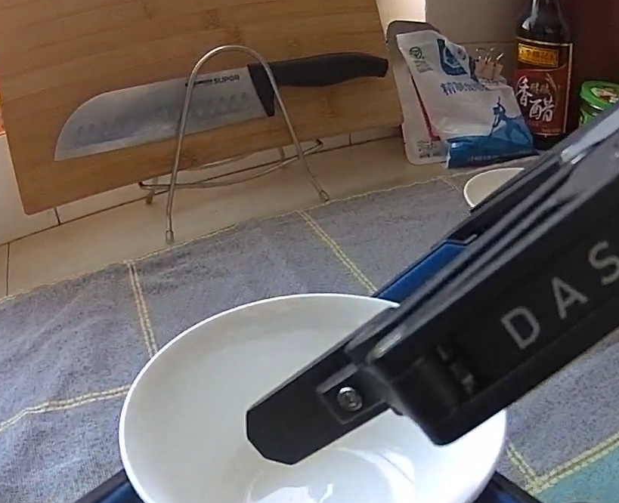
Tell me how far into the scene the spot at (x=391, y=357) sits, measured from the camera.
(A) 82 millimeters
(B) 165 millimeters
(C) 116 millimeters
A
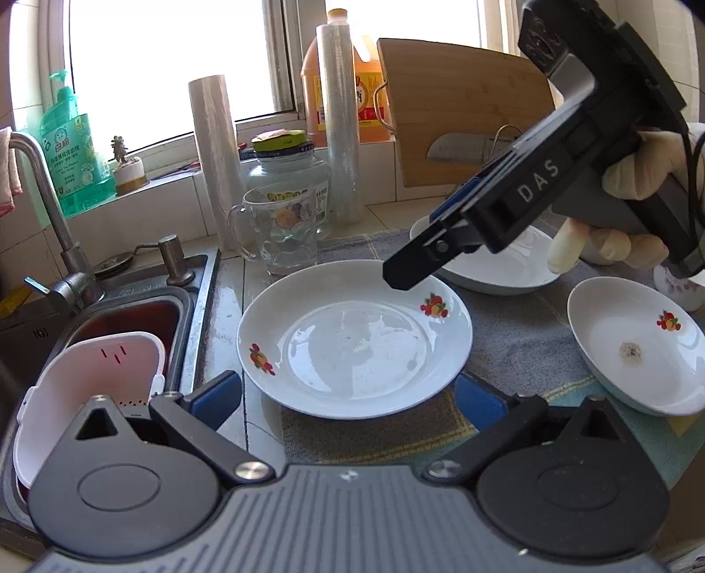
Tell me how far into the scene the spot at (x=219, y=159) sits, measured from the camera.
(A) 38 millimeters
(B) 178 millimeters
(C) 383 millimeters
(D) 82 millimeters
C
